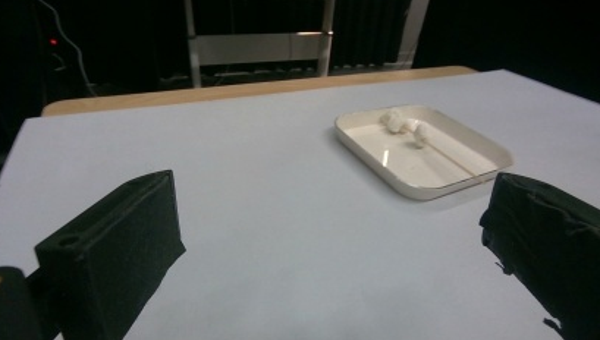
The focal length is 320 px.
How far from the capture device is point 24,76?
43.27 inches

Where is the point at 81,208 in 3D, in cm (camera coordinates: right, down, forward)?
(-16.9, 3.0, 24.3)

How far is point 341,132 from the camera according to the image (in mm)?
339

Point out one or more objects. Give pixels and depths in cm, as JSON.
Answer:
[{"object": "tray", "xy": [461, 180], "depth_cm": 28.1}]

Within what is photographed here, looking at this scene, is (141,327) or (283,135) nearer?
(141,327)

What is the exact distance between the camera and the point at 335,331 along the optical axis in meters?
0.179

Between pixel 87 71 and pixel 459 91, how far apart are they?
5.724 feet

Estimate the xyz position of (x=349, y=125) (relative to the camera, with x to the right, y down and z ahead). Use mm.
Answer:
(59, -53, 377)

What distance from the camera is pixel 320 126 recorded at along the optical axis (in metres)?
0.384

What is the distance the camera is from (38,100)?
1157 millimetres

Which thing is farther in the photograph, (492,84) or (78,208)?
(492,84)

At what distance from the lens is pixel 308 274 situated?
21.0 centimetres

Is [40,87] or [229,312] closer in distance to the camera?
[229,312]

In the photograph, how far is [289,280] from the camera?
8.04 inches

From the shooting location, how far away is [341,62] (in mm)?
2515

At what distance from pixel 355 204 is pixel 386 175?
0.143 feet

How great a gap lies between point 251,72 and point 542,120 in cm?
196.8

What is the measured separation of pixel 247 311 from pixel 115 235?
14.0 cm
